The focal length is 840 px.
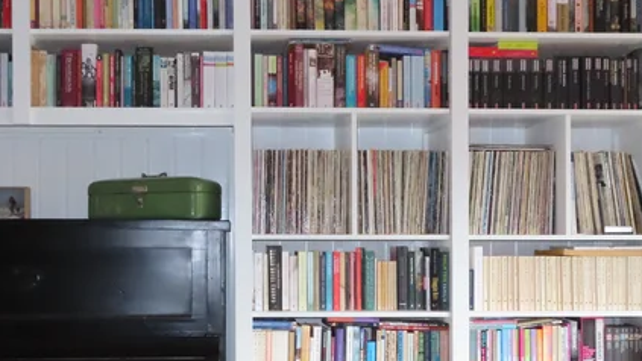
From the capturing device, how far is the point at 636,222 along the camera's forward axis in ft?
10.6

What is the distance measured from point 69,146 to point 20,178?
225 mm

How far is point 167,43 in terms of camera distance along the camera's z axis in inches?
122

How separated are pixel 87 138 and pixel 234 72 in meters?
0.68

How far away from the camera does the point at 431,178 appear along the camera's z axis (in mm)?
3139

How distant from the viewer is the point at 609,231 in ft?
10.5

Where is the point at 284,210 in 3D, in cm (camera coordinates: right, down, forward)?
(-13, 11, 305)

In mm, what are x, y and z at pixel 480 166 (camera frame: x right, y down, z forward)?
(579, -49, 3174)

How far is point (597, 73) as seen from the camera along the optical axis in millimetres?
3229

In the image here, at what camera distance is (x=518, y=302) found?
10.3 ft

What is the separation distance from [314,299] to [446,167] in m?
0.68

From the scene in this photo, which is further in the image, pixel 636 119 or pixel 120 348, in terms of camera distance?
pixel 636 119

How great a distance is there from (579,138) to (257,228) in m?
1.38

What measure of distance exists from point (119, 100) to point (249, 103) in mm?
474

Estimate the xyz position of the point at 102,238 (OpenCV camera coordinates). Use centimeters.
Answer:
(-75, 20, 283)

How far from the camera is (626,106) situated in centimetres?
323

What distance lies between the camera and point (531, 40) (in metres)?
3.18

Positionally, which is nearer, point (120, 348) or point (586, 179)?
point (120, 348)

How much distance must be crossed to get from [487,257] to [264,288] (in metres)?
0.82

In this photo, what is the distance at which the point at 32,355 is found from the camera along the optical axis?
2684 millimetres
